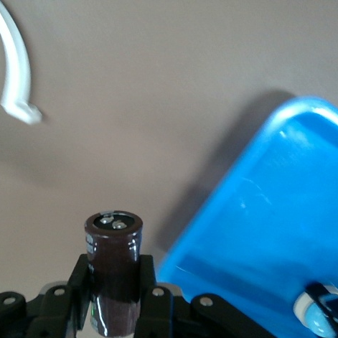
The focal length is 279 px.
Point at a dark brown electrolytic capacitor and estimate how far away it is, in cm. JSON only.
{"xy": [114, 272], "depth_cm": 13.5}
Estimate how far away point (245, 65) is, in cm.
26.1
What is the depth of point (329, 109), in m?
0.24
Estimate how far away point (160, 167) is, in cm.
30.0
